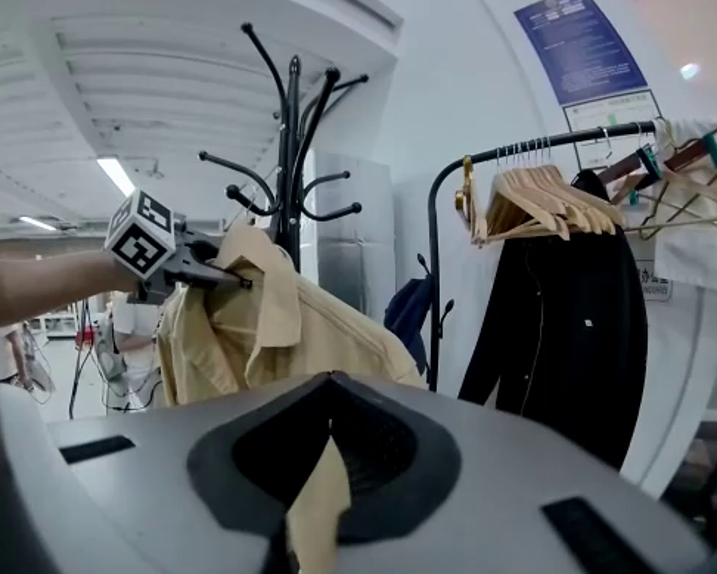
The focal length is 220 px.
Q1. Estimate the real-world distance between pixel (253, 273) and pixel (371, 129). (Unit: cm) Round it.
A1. The vector from pixel (253, 273) to pixel (371, 129) has a length of 112 cm.

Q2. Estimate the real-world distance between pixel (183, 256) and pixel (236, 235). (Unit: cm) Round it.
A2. The vector from pixel (183, 256) to pixel (236, 235) has a length of 8 cm.

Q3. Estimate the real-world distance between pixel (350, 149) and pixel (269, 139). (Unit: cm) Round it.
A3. The vector from pixel (350, 149) to pixel (269, 139) has a length of 132 cm.

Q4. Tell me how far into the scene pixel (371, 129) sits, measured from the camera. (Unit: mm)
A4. In camera coordinates, pixel (371, 129) has a depth of 1027 mm.

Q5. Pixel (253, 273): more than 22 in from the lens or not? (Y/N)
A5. N

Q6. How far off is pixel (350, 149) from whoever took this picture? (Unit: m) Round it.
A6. Pixel (350, 149) lies at roughly 1.17 m from the camera.

